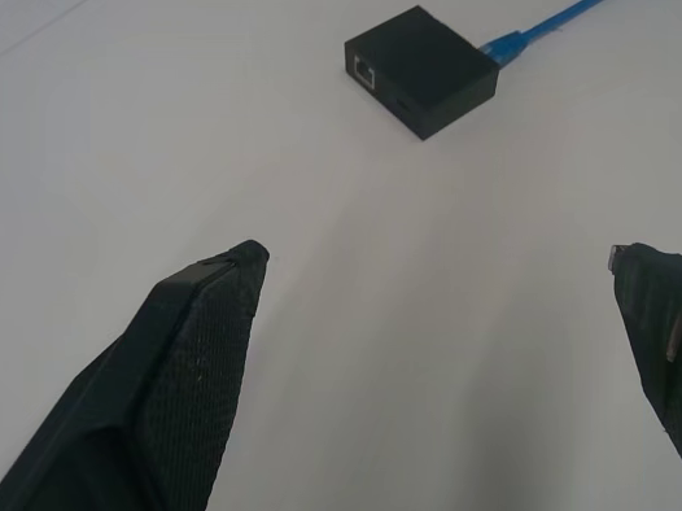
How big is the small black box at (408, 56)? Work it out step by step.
True span: about 5.8 cm
Edge pixels: (375, 27), (469, 110)
Span in the image = sqrt((469 - 375)^2 + (110 - 27)^2) = 125 px
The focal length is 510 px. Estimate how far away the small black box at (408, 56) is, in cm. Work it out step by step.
Depth = focal length * true span / span in the image = 510 * 5.8 / 125 = 23.7 cm
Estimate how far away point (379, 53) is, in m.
0.23
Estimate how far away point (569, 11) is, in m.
0.26
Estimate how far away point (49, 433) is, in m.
0.06
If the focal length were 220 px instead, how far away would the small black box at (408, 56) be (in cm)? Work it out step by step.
Depth = focal length * true span / span in the image = 220 * 5.8 / 125 = 10.2 cm
